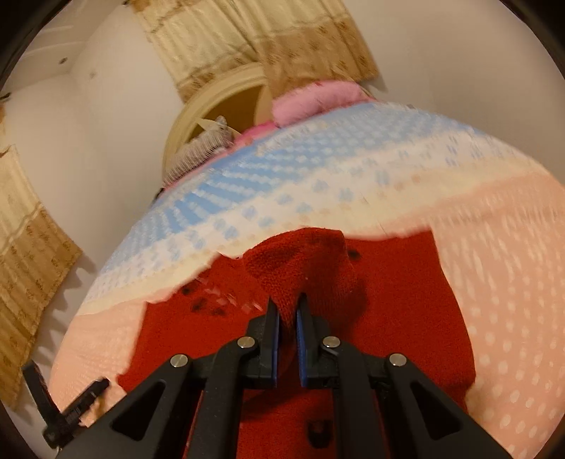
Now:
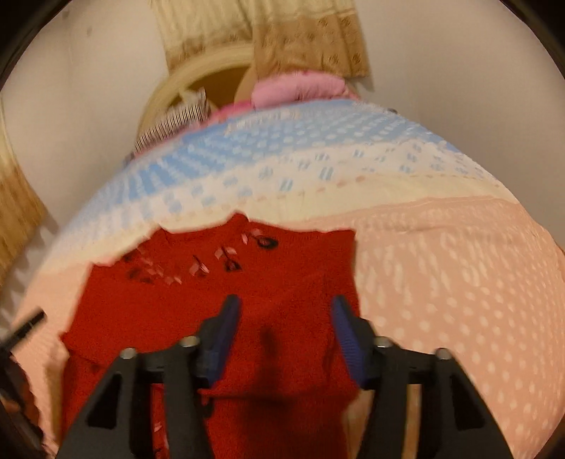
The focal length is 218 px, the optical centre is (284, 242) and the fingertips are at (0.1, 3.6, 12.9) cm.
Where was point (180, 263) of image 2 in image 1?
[256, 289]
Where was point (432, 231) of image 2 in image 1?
[493, 216]
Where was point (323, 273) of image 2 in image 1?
[414, 276]
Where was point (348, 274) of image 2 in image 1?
[439, 273]
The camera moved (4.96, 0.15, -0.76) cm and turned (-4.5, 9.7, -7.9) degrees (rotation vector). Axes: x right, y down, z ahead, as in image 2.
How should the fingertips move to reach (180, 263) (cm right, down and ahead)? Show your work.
Match in image 1: (256, 289)
Lens distortion: too large to triangulate
Depth by eye ~ 25.9 cm
Right of the camera ~ -13.5 cm
Down from the camera ~ 2.8 cm
Offset = (right, down, depth) - fingertips = (-13.5, 2.8, 25.9) - (0.1, 3.6, 12.9) = (-13.6, -0.8, 13.0) cm
Between the fingers? no
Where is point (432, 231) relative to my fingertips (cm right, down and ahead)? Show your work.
Match in image 1: (493, 216)
Lens distortion: too large to triangulate
Depth by eye ~ 21.4 cm
Right of the camera ~ 17.5 cm
Down from the camera ~ -1.4 cm
Offset = (right, down, depth) - fingertips = (17.5, -1.4, 21.4) - (0.1, 3.6, 12.9) = (17.4, -5.0, 8.5) cm
Between the fingers? no
